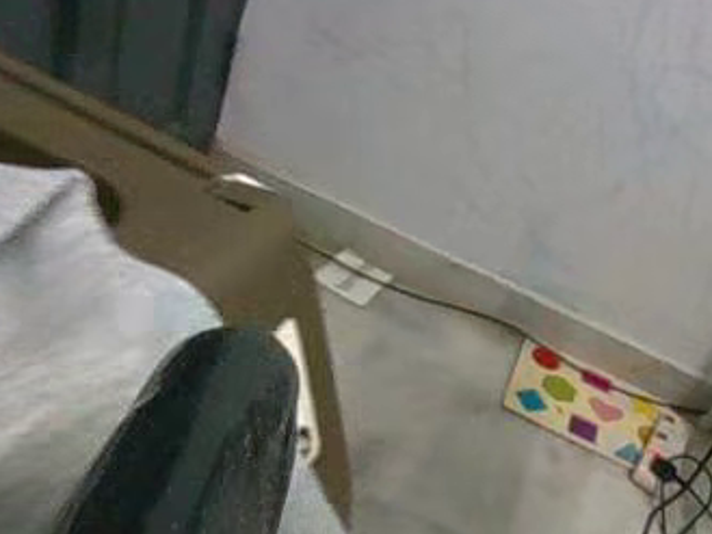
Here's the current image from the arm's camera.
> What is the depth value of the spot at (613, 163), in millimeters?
1184 mm
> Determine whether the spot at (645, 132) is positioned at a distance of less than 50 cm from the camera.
no
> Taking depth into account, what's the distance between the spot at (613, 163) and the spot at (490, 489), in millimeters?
473 mm
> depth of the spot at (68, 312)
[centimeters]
17.0 cm
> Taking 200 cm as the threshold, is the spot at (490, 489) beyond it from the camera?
no
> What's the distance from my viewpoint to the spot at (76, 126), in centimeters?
26.6 cm
